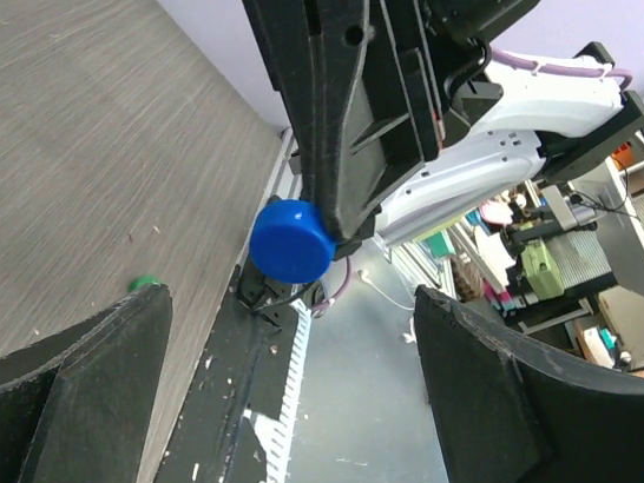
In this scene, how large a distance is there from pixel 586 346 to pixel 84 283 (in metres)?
3.17

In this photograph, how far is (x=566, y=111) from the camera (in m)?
0.42

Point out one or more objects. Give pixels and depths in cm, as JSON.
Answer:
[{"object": "blue cap", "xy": [291, 242], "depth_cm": 15.5}]

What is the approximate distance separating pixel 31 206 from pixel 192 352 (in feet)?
0.59

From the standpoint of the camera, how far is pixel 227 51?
0.70m

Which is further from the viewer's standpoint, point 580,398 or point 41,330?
point 41,330

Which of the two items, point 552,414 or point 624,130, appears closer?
point 552,414

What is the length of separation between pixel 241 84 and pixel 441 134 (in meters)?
0.59

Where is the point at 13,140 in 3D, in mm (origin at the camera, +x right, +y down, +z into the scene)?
(-250, -82, 361)

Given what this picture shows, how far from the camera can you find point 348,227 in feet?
0.53

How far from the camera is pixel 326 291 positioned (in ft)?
2.10

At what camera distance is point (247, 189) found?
609mm

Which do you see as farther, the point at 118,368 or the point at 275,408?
the point at 275,408

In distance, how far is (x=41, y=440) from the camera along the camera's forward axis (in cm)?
7.1

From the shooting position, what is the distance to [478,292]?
1.88 meters

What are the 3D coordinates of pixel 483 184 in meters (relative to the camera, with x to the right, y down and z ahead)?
(0.175, -0.063, 0.512)

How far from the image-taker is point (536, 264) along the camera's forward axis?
13.337 ft

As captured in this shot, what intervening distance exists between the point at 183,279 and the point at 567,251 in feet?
14.15
